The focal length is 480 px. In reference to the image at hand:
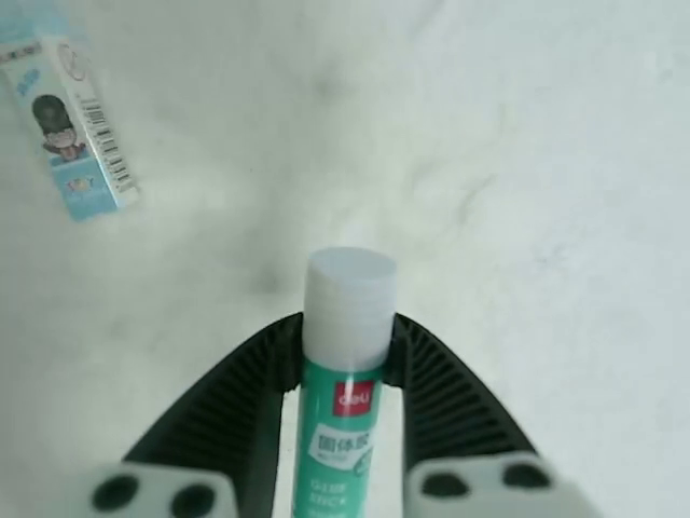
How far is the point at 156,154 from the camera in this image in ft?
0.586

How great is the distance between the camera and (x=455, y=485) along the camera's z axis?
0.248ft

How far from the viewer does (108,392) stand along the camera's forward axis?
0.218 m

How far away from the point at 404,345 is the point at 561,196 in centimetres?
10.5

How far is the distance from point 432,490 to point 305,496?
67mm

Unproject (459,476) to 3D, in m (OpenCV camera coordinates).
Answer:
(0.016, 0.034, 0.077)

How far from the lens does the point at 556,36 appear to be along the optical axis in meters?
0.166

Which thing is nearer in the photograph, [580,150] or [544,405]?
[580,150]

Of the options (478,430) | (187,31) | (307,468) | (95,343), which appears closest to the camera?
(478,430)

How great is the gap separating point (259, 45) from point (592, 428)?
0.220 metres

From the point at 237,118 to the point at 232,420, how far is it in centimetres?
11.6

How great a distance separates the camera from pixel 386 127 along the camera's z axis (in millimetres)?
177

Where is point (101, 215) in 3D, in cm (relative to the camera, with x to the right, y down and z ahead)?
(-9.7, -1.7, 18.7)

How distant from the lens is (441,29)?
0.539 ft

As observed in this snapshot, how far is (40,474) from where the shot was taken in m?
0.234

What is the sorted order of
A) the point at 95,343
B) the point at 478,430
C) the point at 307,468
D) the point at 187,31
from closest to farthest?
the point at 478,430, the point at 307,468, the point at 187,31, the point at 95,343

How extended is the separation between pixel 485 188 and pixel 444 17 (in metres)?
0.061

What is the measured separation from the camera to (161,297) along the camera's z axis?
0.658ft

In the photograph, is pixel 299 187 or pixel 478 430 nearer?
pixel 478 430

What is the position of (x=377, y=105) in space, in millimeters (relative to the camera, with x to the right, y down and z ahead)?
(8, -55, 174)

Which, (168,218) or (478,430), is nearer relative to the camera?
(478,430)

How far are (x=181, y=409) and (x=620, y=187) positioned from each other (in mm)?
172

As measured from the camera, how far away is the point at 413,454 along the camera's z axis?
3.44 inches
